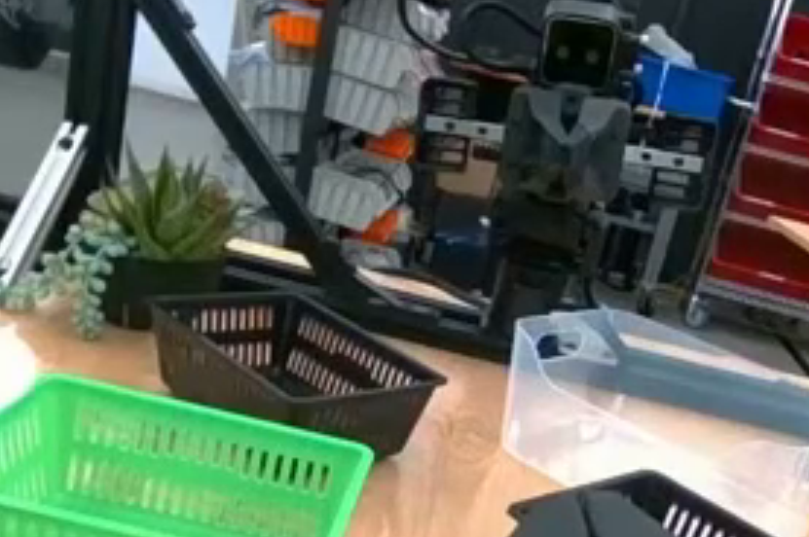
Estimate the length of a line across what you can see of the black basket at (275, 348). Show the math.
True size ~ 15.7 cm
Opposite edges: (156, 321), (424, 402)
Size in pixels = sqrt((424 - 156)**2 + (402 - 321)**2) = 280 px
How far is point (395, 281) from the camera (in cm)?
88.5
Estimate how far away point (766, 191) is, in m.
4.416
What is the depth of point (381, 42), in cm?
259.9
